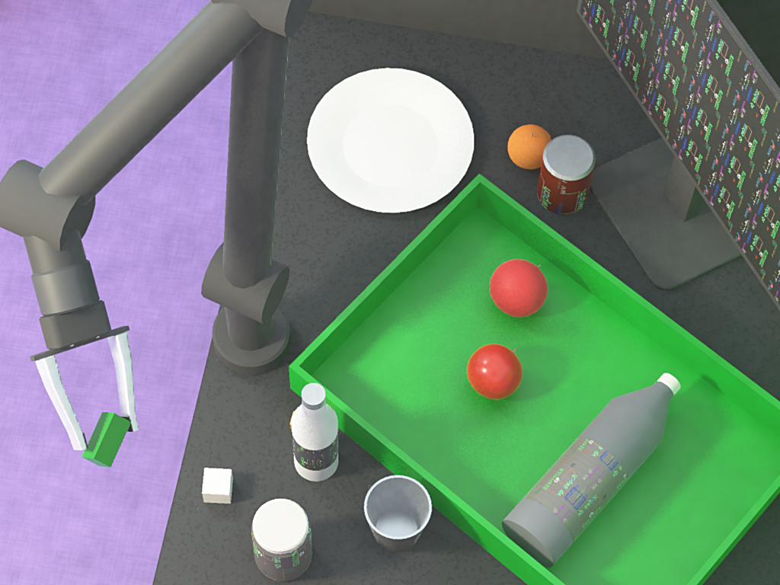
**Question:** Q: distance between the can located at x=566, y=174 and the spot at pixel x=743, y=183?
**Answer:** 0.29 m.

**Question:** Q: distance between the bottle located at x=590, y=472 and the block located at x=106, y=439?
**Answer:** 0.67 m.

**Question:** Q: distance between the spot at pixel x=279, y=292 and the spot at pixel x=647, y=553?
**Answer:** 0.60 m.

